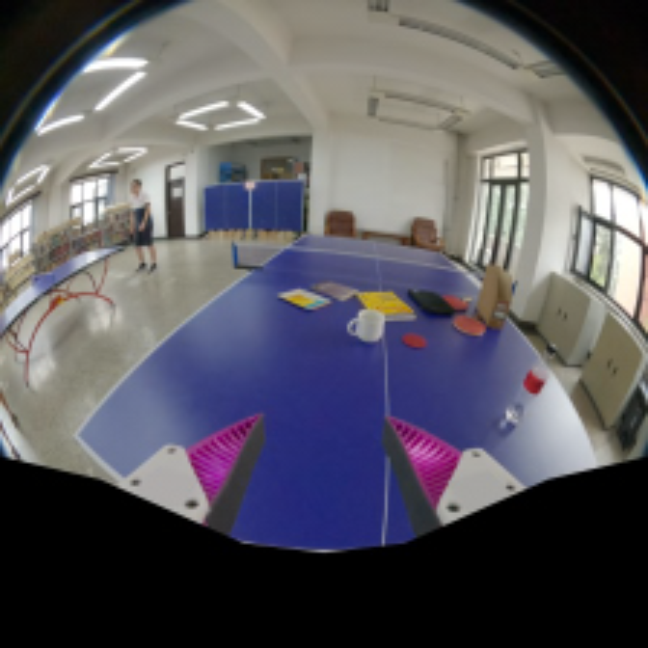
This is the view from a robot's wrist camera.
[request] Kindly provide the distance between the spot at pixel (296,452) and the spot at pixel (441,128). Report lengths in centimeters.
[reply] 610 cm
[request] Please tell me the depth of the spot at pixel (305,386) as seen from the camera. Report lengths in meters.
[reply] 0.66 m
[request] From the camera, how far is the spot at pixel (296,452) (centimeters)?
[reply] 47 cm
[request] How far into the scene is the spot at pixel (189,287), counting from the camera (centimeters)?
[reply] 361 cm
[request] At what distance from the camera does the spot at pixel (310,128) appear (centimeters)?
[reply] 527 cm
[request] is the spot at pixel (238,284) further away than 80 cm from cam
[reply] yes
